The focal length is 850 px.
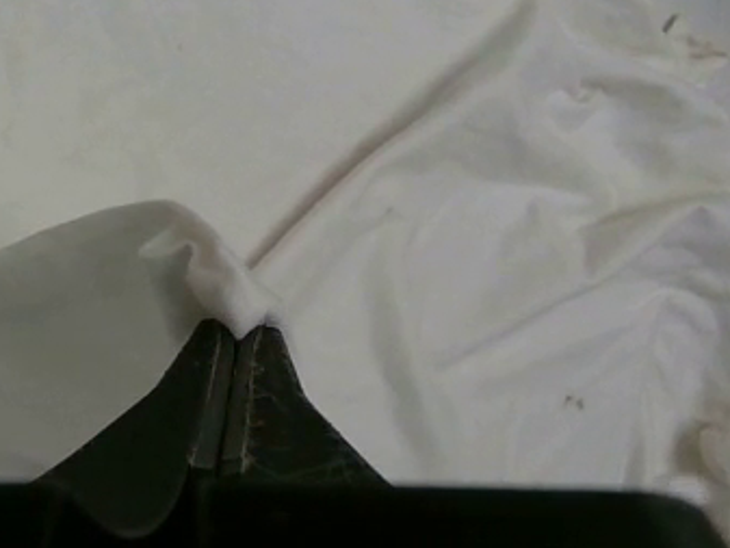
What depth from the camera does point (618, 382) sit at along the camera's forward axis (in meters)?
0.472

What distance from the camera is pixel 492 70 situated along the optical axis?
14.95 inches

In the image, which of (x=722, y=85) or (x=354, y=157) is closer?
(x=354, y=157)

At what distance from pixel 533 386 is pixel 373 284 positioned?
0.397 ft

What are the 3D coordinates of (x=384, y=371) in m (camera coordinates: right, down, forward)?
(0.007, 0.040, 0.351)

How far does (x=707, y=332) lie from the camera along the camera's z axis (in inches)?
20.76

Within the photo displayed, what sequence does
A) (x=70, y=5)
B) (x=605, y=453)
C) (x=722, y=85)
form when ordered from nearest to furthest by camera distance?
1. (x=70, y=5)
2. (x=605, y=453)
3. (x=722, y=85)

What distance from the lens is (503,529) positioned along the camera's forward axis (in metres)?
0.034

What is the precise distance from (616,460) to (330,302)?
0.229 metres

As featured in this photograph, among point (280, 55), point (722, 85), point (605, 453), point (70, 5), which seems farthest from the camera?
point (722, 85)

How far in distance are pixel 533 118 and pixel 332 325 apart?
0.485 feet

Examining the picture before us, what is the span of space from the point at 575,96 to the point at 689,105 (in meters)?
0.075

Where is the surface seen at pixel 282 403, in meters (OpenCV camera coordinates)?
(-0.010, 0.016, 0.104)

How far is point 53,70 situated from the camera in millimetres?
246

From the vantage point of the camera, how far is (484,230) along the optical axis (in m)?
0.386

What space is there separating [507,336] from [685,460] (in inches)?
7.49

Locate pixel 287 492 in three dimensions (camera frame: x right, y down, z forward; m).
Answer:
(-0.003, 0.009, 0.035)

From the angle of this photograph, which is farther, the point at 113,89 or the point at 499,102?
the point at 499,102

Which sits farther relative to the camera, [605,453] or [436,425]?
[605,453]

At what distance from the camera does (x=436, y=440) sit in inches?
14.85

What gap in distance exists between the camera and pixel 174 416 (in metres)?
0.098

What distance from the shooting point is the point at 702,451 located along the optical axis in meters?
0.532

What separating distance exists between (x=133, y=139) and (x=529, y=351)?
228 millimetres
